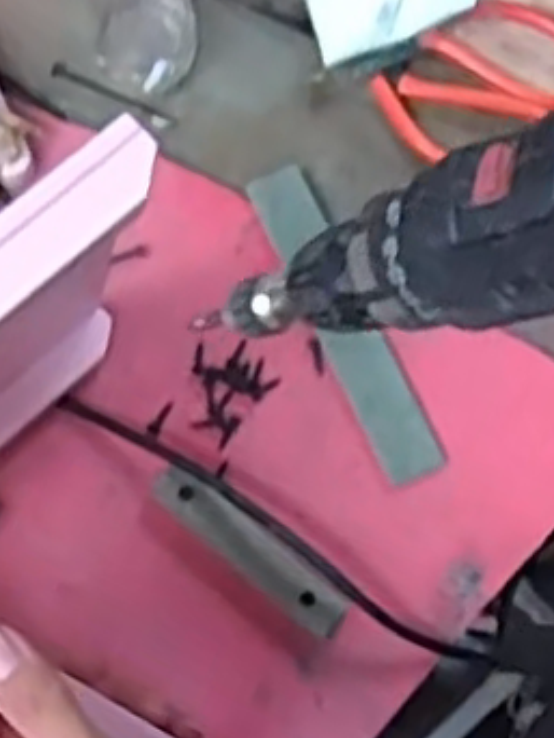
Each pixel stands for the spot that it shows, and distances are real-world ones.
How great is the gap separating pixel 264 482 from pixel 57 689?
0.242 m

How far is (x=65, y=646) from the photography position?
0.608m

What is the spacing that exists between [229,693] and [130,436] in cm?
13.2

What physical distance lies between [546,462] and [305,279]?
0.246 meters

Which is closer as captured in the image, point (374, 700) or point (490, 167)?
point (490, 167)

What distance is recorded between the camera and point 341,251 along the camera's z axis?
1.407 ft

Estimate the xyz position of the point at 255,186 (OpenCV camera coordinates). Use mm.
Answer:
(-12, -93, 690)

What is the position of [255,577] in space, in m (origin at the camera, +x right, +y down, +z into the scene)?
(-0.010, 0.099, 0.626)

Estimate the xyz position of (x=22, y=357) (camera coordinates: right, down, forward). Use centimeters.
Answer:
(-12.3, -0.6, 63.6)

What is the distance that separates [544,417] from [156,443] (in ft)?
0.617

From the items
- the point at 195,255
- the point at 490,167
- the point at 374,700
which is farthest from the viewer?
the point at 195,255

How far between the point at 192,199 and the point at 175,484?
152mm

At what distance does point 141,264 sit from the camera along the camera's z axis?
676 millimetres

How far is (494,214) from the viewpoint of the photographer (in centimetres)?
36.1

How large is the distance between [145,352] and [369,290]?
0.269 m

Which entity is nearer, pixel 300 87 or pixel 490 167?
pixel 490 167

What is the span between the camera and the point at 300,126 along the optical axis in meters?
0.703

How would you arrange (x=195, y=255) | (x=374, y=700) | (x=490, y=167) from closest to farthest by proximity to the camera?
(x=490, y=167)
(x=374, y=700)
(x=195, y=255)

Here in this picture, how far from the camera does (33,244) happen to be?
17.87 inches

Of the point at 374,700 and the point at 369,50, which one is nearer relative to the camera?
the point at 374,700

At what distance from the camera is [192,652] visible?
0.617 m

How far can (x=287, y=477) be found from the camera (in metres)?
0.645

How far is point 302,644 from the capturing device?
62.5 cm
